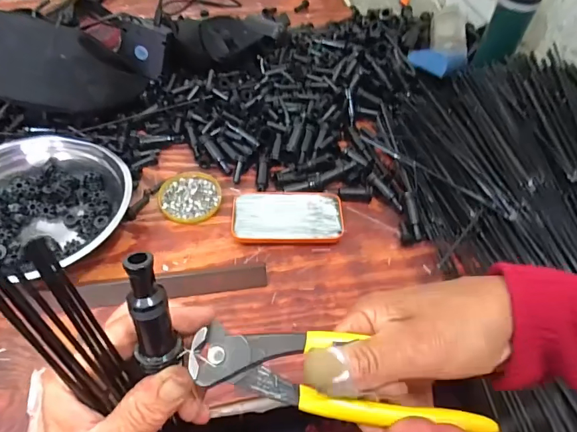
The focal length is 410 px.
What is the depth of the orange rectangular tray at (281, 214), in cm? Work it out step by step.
Opposite edges: (232, 217), (343, 217)
Actual span: about 14.7 cm
Span in the image = 343 - 232 = 111 px
Distance = focal length * actual span / span in the image = 410 * 14.7 / 111 = 54.3 cm
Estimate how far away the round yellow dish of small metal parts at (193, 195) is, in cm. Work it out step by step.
Opposite edges: (157, 197), (221, 197)
Actual span: about 8.9 cm
Span in the image = 221 - 157 = 64 px
Distance = focal length * actual span / span in the image = 410 * 8.9 / 64 = 57.0 cm
